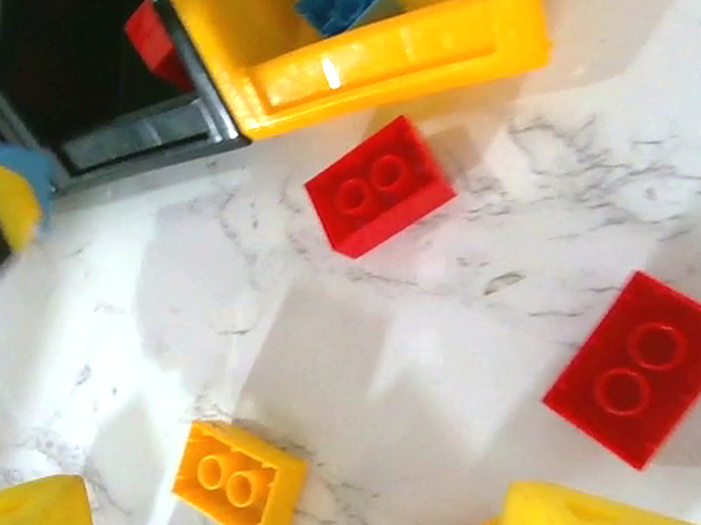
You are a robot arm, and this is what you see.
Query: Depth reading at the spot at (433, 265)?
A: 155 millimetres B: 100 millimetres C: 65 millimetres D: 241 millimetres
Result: D
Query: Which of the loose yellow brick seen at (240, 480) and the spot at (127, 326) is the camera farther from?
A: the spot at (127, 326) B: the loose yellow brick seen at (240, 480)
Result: A
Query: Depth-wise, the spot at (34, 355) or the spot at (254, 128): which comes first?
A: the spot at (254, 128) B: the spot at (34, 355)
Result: A
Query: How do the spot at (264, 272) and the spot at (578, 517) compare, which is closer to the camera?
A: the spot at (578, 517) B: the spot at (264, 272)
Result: A
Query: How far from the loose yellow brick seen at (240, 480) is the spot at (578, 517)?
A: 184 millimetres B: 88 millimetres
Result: A
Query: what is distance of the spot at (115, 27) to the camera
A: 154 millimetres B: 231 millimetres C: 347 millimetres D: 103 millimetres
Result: C
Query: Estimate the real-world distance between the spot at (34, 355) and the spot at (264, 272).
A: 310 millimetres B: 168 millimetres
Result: B
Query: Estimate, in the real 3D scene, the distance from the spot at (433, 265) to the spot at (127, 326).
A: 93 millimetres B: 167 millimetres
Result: B
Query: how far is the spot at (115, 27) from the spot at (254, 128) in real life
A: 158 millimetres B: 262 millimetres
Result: A
